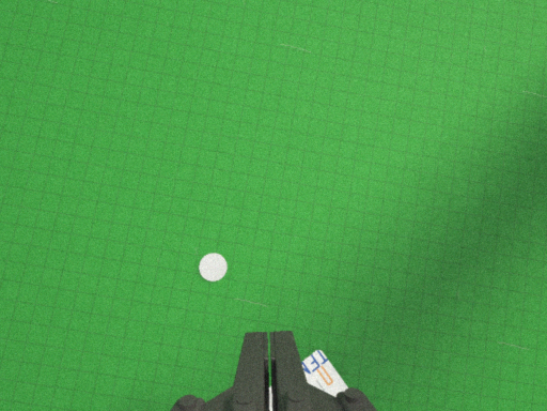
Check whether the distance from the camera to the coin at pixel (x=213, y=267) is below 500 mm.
yes
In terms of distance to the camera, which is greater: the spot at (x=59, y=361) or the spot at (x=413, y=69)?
the spot at (x=413, y=69)
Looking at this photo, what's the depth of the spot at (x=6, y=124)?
about 243 mm
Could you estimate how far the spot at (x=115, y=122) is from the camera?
about 248 mm
